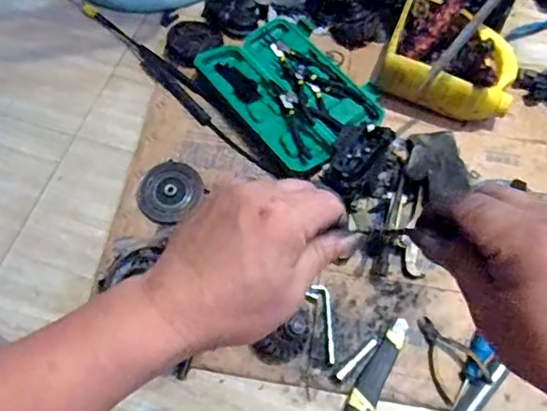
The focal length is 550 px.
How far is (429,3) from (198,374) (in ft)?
2.351

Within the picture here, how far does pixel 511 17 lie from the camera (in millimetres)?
1094

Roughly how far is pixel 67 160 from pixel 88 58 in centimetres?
23.6

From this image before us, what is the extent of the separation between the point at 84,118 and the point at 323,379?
0.608 metres

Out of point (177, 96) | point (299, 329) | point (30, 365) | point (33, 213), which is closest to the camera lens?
point (30, 365)

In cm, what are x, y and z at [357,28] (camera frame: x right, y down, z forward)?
(15.8, -33.2, 103.5)

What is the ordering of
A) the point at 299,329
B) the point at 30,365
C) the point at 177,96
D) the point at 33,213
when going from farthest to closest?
the point at 177,96, the point at 33,213, the point at 299,329, the point at 30,365

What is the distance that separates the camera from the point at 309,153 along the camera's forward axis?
2.964ft

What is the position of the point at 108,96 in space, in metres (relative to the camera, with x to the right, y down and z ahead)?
(-0.304, -0.201, 1.020)

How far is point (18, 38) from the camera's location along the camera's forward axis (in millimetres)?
1081

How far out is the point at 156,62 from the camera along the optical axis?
3.445 feet

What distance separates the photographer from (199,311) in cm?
27.5

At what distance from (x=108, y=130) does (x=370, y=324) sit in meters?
0.552

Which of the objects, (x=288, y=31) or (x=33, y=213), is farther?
(x=288, y=31)

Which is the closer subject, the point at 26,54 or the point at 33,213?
the point at 33,213

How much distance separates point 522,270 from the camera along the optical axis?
25.7 centimetres

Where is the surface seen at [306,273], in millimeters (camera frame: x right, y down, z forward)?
(18, 38, 306)

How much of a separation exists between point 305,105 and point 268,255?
2.294 ft

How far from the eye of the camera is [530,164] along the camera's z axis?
0.920m

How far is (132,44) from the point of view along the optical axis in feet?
3.524

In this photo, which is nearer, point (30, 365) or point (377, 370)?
point (30, 365)

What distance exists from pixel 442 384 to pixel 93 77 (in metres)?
0.803

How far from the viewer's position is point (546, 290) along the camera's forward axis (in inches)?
9.94
